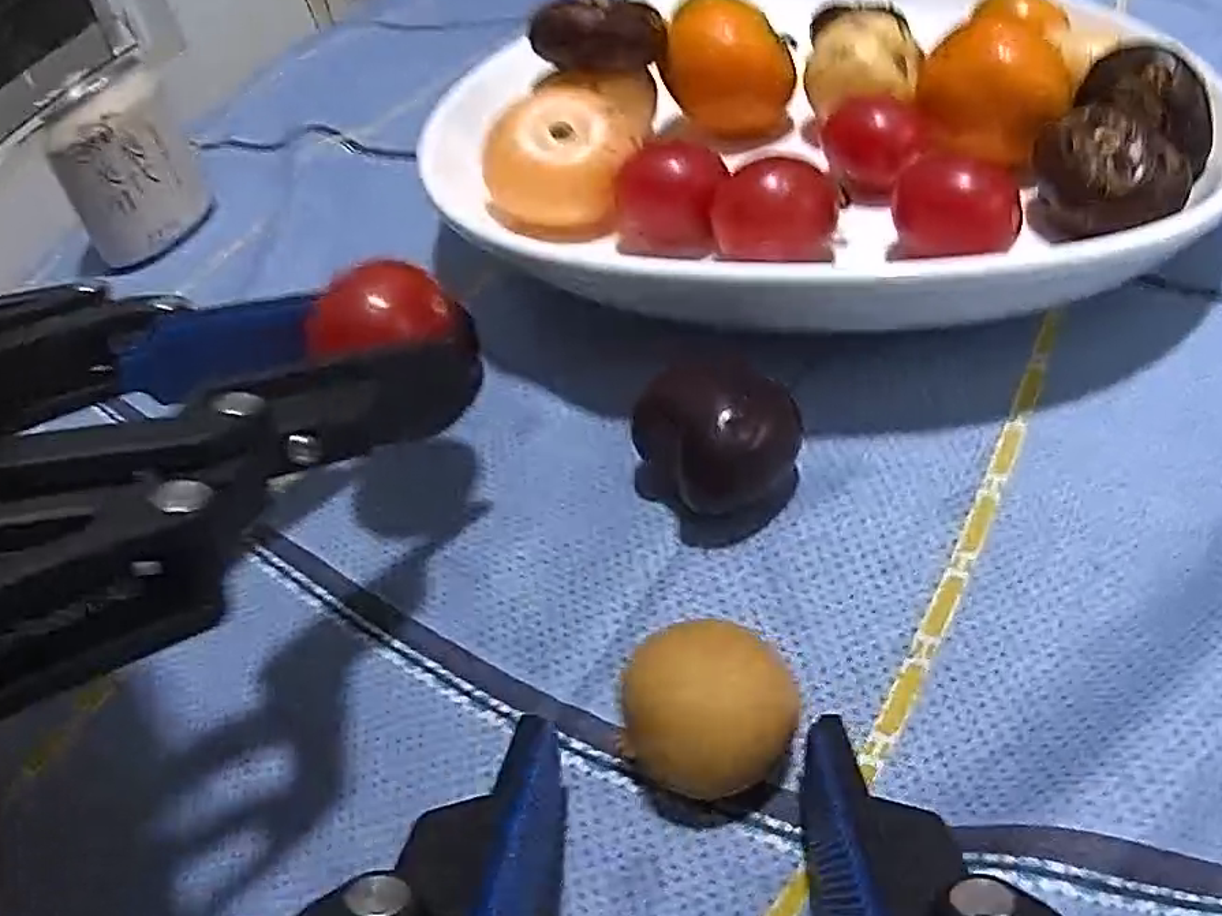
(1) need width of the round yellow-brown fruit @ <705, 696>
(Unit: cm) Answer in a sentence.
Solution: Width-wise, the round yellow-brown fruit @ <705, 696> comes in at 2.7 cm.
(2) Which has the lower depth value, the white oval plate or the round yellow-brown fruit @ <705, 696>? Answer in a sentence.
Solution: Between the white oval plate and the round yellow-brown fruit @ <705, 696>, the lens is nearest to the round yellow-brown fruit.
